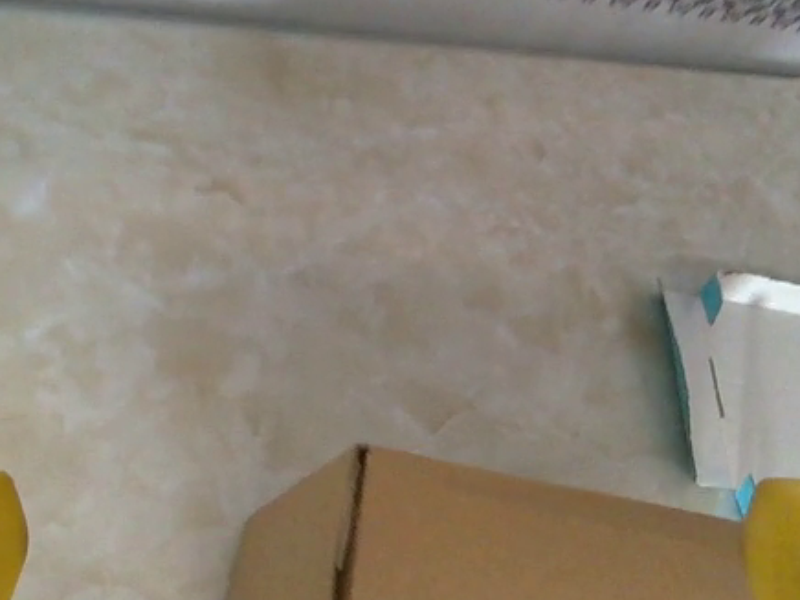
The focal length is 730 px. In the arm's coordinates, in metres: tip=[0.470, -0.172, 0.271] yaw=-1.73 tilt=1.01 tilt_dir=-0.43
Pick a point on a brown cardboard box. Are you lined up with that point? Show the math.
Brown cardboard box: pixel (395, 553)
Where the gripper would land if lowered straight down: (137, 597)
Offset right in the picture ≈ 0.049 m
Offset up in the picture ≈ 0.006 m
Picture right, in the arm's axes = (cos(yaw), sin(yaw)) = (cos(-1.73), sin(-1.73)) = (-0.159, -0.987)
Picture up, in the arm's axes = (-sin(yaw), cos(yaw)) = (0.987, -0.159)
Move = offset right × picture right + offset up × picture up = 0.049 × (-0.159, -0.987) + 0.006 × (0.987, -0.159) = (-0.002, -0.049) m
Goal = tip + move = (0.470, -0.172) + (-0.002, -0.049) = (0.468, -0.221) m
Distance to move = √((-0.002)² + (-0.049)²) = 0.049 m
Lined up (within 0.02 m)? 0.049 ≥ 0.02, so no
